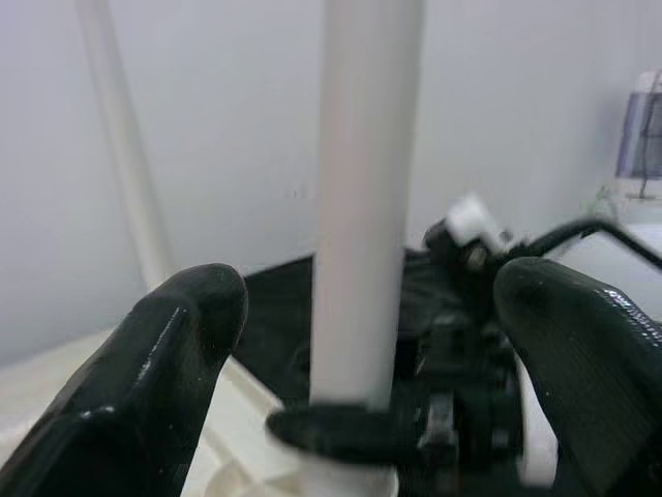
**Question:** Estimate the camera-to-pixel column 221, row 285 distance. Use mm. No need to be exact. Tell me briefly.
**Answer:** About 88 mm from the camera.

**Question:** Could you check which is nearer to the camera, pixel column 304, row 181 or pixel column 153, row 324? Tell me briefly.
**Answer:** Pretty sure it's pixel column 153, row 324.

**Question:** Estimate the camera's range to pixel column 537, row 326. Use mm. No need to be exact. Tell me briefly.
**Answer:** About 85 mm.

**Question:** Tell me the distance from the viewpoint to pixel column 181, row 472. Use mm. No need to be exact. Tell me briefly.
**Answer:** I'd estimate 69 mm.

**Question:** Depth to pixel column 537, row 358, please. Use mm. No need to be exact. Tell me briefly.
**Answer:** Roughly 85 mm.

